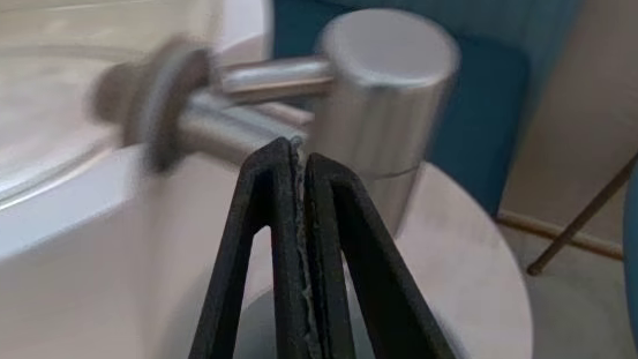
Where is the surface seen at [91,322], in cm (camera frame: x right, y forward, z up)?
(-5.5, 17.5, -3.5)

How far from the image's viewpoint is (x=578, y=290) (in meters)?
1.430

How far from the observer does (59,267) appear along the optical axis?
0.154 m

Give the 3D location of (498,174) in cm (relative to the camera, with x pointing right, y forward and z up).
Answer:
(23.2, 103.2, 0.5)

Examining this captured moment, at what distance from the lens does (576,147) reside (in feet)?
4.386

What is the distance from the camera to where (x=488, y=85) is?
1144mm

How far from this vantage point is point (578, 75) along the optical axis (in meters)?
1.240

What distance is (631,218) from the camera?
1084 mm

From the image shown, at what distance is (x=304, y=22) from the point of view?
3.981 ft

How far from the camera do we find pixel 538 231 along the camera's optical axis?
1.487m

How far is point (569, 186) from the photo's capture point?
1.396 m

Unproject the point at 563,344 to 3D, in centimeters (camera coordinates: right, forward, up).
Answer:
(41.1, 133.8, -28.4)
